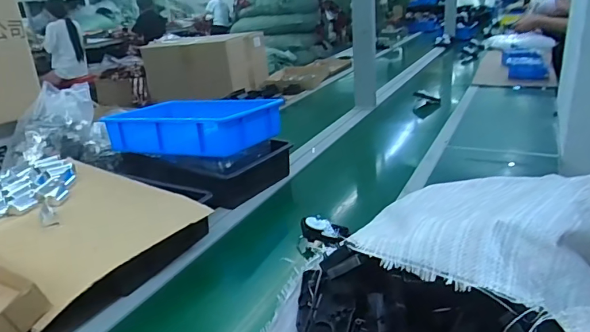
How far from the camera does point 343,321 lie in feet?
2.042

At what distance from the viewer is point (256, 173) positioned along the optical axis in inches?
44.31

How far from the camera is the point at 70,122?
4.047 ft

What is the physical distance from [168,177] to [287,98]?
2.775ft

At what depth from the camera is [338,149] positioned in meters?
1.660

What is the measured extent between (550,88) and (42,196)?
1.664 meters

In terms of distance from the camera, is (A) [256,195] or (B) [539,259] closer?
(B) [539,259]

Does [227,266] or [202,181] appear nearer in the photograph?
[227,266]

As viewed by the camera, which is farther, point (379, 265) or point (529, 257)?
point (379, 265)

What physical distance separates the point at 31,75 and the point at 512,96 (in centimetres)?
171.4

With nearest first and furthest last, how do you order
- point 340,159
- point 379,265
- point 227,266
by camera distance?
point 379,265, point 227,266, point 340,159

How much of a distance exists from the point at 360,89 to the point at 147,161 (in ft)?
2.647

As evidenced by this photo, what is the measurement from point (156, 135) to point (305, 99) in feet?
3.490

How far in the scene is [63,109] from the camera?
3.776 ft

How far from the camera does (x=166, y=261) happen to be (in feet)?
2.755

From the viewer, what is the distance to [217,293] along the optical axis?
828 millimetres

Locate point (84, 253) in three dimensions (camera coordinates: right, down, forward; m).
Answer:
(-0.337, 0.140, 0.721)

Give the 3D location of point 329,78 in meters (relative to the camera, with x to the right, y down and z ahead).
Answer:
(0.174, -0.439, 2.253)

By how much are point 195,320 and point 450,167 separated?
988 millimetres

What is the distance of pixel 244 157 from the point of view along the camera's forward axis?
1079mm

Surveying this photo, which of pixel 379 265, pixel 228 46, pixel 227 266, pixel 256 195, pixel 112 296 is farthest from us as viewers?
pixel 228 46

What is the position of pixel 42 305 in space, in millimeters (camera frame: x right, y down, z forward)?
(-359, 199, 638)

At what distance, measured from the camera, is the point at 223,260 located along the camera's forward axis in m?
0.875
